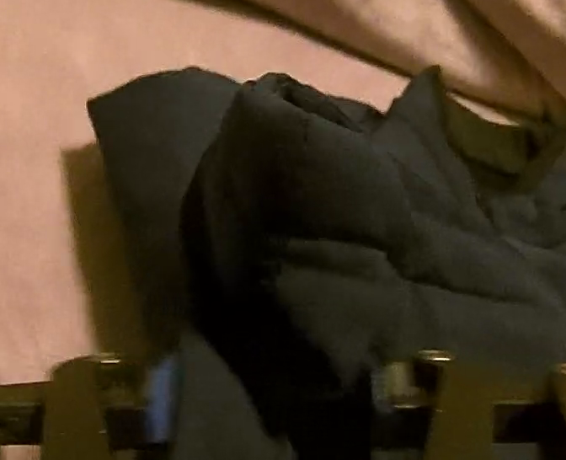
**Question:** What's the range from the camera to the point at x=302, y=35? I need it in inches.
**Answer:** It's 18.9 in away.

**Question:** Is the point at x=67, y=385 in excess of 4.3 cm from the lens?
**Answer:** yes

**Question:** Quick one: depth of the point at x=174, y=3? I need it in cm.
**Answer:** Somewhere near 42.8 cm.

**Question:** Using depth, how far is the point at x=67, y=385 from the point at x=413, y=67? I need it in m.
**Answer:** Estimated: 0.467 m.

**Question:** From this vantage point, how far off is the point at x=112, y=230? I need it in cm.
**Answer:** Roughly 27.3 cm from the viewpoint.

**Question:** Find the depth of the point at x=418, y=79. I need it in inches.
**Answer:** Roughly 15.5 in.

